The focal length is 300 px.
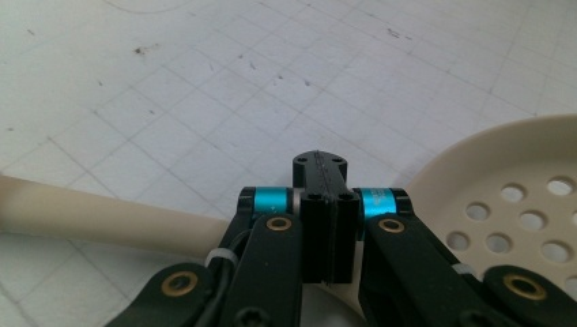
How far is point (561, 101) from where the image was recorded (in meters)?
0.159

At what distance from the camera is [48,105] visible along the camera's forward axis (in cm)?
12.5

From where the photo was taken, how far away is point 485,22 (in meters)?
0.198

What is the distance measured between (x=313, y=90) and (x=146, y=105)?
0.078 m

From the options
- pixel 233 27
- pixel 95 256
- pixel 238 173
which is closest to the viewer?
pixel 95 256

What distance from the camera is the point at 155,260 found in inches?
3.35

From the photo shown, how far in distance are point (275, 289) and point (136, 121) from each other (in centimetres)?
10.5

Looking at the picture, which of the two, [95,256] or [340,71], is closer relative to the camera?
[95,256]

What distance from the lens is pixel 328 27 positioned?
0.177 meters

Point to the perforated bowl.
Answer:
(517, 198)

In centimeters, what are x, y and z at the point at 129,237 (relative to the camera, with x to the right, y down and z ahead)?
(-4.4, 2.1, 8.2)

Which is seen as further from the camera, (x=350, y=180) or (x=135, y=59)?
(x=135, y=59)

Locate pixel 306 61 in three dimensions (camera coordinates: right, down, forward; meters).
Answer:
(0.011, -0.054, 0.157)

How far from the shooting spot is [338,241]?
75 millimetres

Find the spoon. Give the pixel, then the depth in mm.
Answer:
(102, 215), 81 mm

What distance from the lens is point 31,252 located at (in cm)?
9.1

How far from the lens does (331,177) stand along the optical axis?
8.5 cm

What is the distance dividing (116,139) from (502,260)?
0.148 m

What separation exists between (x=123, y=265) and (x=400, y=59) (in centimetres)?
16.4
